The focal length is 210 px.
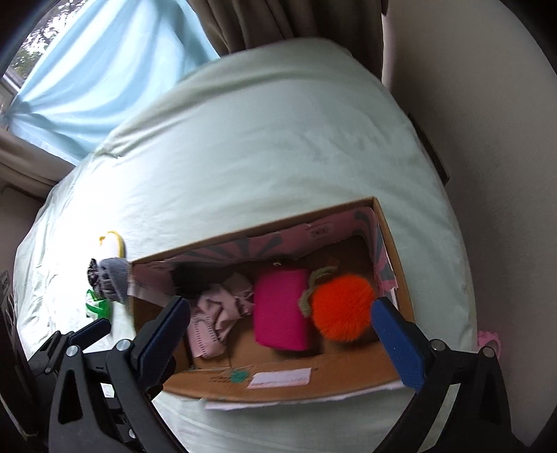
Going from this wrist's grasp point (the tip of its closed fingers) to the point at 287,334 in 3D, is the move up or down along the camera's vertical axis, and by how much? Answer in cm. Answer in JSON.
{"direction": "down", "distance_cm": 7.1}

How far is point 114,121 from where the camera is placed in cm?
70.6

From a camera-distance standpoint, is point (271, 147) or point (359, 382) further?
point (271, 147)

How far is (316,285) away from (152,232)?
327mm

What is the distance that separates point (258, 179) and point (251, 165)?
0.105 ft

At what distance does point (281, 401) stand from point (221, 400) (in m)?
0.06

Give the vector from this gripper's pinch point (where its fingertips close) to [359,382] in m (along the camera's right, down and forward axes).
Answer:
(0.067, 0.088, 0.014)

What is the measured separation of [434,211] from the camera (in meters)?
0.24

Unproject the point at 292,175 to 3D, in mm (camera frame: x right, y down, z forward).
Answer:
(21, -93, 318)

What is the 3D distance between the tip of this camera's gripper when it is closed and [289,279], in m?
0.11

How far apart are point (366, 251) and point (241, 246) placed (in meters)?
0.15

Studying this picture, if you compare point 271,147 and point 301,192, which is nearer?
point 301,192

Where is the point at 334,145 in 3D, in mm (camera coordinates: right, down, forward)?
(88, -146, 314)

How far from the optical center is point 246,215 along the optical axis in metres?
0.32

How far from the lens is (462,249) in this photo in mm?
223

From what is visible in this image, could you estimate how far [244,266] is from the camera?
0.931ft

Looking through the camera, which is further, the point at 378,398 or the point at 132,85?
the point at 132,85

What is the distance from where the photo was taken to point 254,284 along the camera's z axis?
0.27 metres

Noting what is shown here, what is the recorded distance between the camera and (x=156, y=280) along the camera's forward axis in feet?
0.87

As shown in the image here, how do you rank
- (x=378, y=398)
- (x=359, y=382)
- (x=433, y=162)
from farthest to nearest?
(x=433, y=162) > (x=378, y=398) > (x=359, y=382)

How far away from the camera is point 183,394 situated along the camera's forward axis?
175 mm

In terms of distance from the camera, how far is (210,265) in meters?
0.28

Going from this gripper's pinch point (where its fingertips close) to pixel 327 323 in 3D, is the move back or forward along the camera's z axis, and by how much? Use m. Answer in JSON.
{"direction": "forward", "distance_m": 0.072}

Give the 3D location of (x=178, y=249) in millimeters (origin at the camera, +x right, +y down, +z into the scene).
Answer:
(-116, 14, 229)

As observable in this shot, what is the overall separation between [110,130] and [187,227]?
96.1cm

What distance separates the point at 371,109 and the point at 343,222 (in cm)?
25.7

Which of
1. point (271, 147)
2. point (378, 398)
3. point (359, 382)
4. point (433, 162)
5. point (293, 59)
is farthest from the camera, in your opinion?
point (433, 162)
